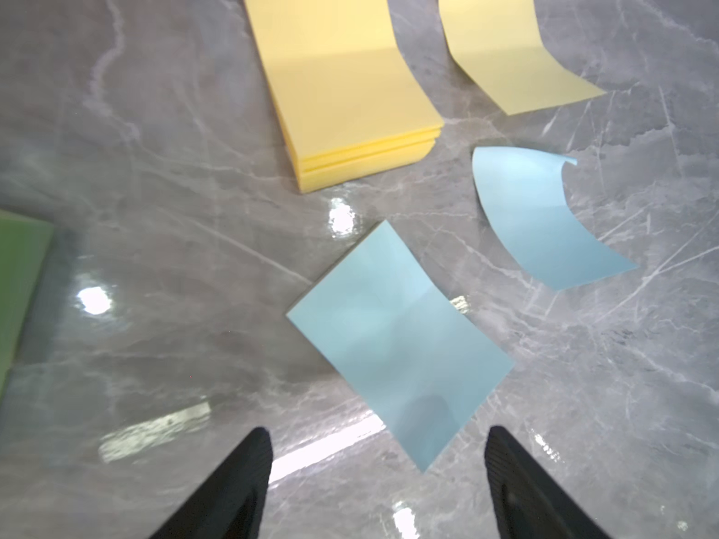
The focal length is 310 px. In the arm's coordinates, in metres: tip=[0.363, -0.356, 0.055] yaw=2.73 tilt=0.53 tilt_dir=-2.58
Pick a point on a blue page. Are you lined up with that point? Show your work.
Blue page: at (407, 349)
Spot straight below the gripper: (358, 403)
Error right in the picture ≈ 0.020 m
Error up in the picture ≈ 0.019 m
Picture right, in the arm's axes = (cos(yaw), sin(yaw)) = (cos(2.73), sin(2.73)) = (-0.916, 0.400)
Picture up, in the arm's axes = (-sin(yaw), cos(yaw)) = (-0.400, -0.916)
Move = error right × picture right + error up × picture up = 0.020 × (-0.916, 0.400) + 0.019 × (-0.400, -0.916) = (-0.026, -0.009) m
New position = tip + move = (0.363, -0.356) + (-0.026, -0.009) = (0.337, -0.365) m
Length of the move = √((-0.026)² + (-0.009)²) = 0.028 m
Lined up (within 0.02 m)? 0.028 ≥ 0.02, so no
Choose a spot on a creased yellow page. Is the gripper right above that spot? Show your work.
Creased yellow page: at (492, 31)
Spot straight below the gripper: (358, 403)
Error right in the picture ≈ 0.065 m
Error up in the picture ≈ 0.149 m
Picture right, in the arm's axes = (cos(yaw), sin(yaw)) = (cos(2.73), sin(2.73)) = (-0.916, 0.400)
Picture up, in the arm's axes = (-sin(yaw), cos(yaw)) = (-0.400, -0.916)
Move = error right × picture right + error up × picture up = 0.065 × (-0.916, 0.400) + 0.149 × (-0.400, -0.916) = (-0.119, -0.110) m
New position = tip + move = (0.363, -0.356) + (-0.119, -0.110) = (0.244, -0.466) m
Length of the move = √((-0.119)² + (-0.110)²) = 0.162 m
Lined up (within 0.02 m)? 0.162 ≥ 0.02, so no
